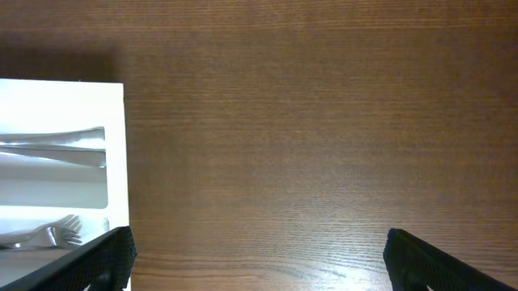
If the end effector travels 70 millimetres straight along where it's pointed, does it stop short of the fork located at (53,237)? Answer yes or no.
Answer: yes
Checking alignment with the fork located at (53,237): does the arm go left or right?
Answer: Going by the photo, left.
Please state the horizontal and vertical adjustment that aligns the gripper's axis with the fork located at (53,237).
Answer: The gripper should go 227 millimetres to the left and 143 millimetres down.
